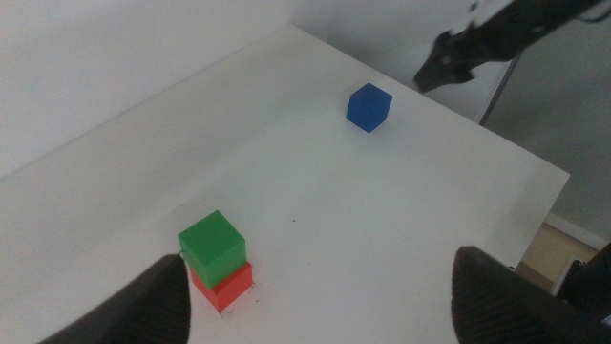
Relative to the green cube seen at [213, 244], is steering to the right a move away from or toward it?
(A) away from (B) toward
(A)
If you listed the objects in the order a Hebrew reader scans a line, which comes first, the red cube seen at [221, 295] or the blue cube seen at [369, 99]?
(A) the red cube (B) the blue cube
(B)
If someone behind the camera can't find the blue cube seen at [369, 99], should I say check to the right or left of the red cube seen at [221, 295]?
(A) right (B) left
(A)
